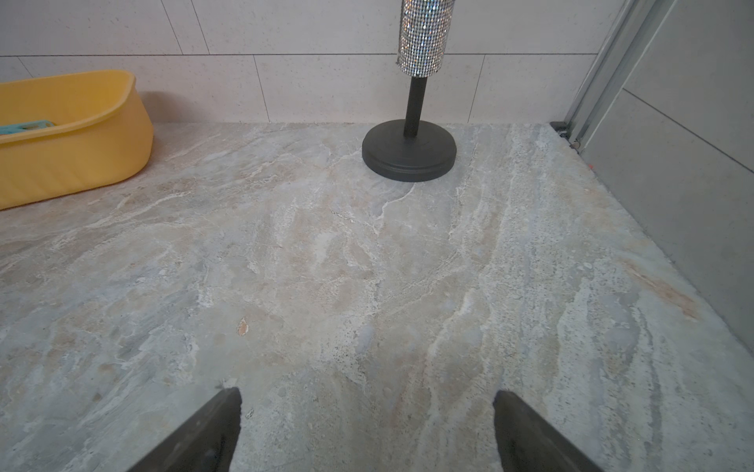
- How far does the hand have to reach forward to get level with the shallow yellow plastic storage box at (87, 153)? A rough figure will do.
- 21 cm
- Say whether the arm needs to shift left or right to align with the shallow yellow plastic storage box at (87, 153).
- Left
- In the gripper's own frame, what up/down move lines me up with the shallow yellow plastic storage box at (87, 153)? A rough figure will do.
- 5 cm up
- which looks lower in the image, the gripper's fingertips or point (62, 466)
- Point (62, 466)
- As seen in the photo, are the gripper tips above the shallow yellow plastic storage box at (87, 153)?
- No
